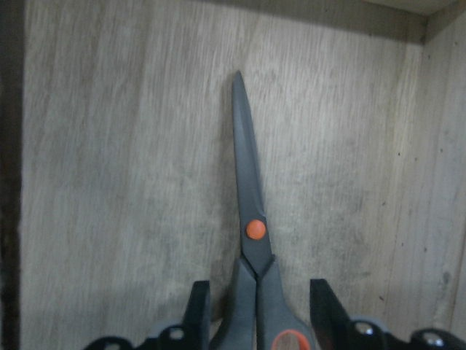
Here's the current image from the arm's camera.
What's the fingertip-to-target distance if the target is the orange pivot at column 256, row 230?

About 3 centimetres.

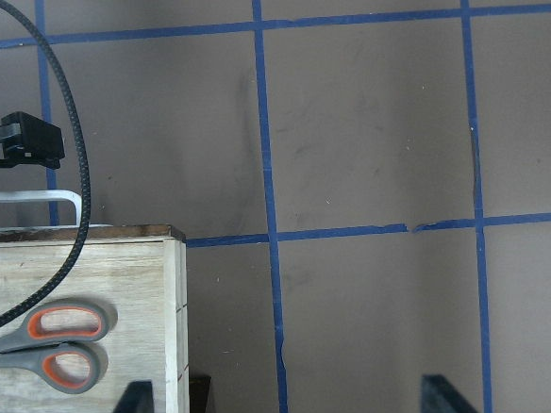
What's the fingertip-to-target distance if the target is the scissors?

About 28 centimetres.

